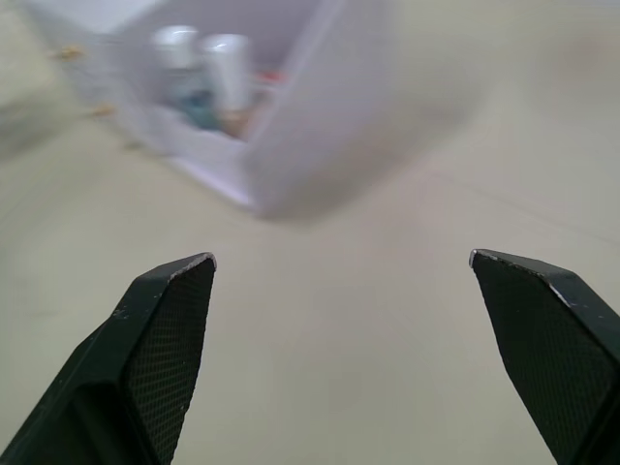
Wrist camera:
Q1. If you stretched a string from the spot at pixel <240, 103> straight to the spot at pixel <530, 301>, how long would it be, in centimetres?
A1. 23.0 cm

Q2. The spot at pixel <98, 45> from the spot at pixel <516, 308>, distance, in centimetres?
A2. 30.2 cm

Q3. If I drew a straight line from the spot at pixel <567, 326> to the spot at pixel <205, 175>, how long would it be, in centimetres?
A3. 28.3 cm

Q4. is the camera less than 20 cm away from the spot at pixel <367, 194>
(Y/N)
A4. N

